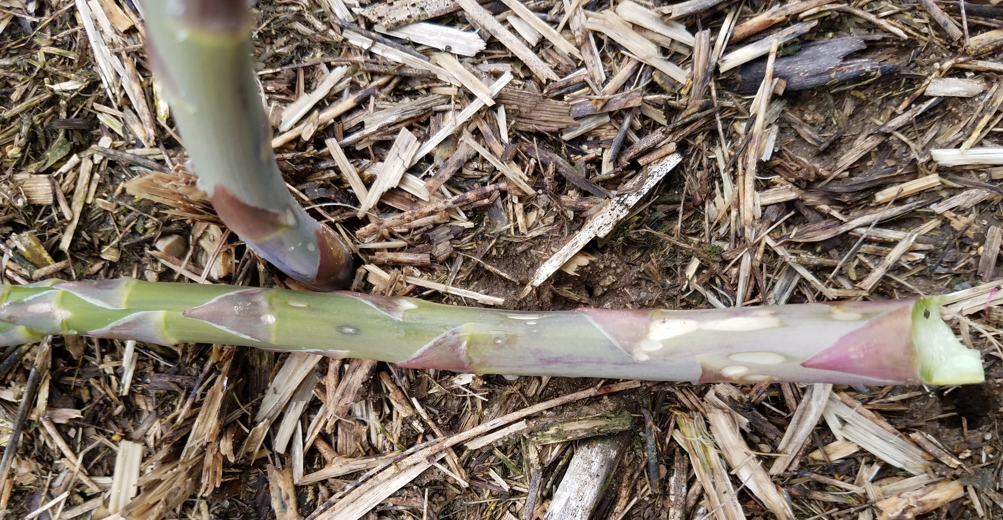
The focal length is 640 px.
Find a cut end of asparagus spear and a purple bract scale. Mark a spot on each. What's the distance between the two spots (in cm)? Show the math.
Cut end of asparagus spear: pixel (942, 348), depth: about 11.8 cm
Purple bract scale: pixel (875, 349), depth: about 12.1 cm
Offset in the image plane: about 1.1 cm
Depth offset = 12.1 - 11.8 = 0.3 cm
Total distance = sqrt(offset in the image plane^2 + depth offset^2) = sqrt(1.1^2 + 0.3^2) = 1.1 cm
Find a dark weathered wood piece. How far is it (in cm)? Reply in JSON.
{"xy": [816, 64], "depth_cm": 16.3}
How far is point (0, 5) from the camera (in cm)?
17.5
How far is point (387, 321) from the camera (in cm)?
14.7
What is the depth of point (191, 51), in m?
0.08
